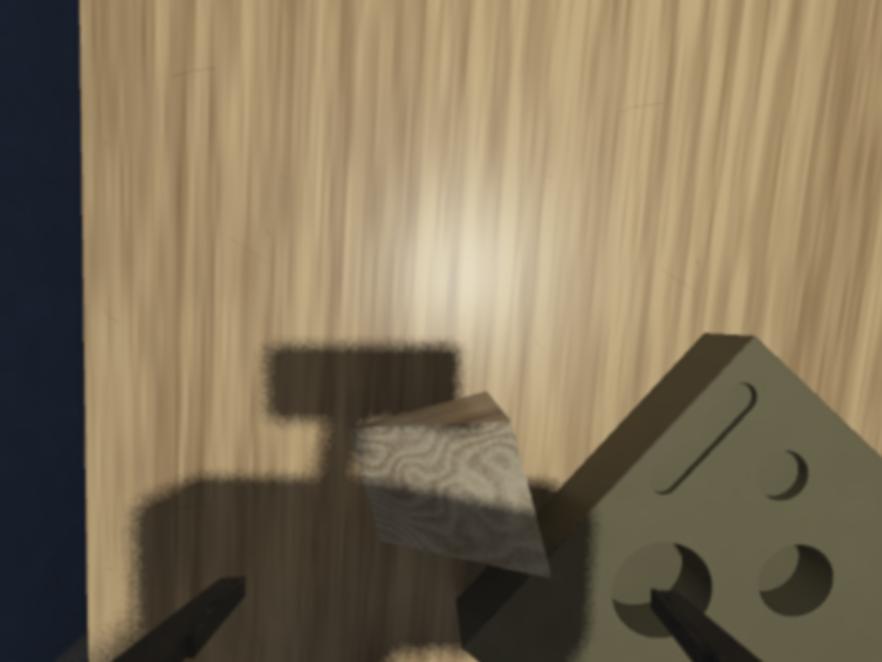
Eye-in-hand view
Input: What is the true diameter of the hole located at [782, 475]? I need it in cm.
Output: 2
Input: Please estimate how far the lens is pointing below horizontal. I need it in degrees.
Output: 87
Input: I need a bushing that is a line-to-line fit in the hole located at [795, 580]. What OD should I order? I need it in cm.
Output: 3
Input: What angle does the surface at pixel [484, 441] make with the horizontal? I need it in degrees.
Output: 44
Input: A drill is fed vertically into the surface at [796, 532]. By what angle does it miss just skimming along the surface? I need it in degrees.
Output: 90
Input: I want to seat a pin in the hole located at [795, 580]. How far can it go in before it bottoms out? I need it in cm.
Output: 2
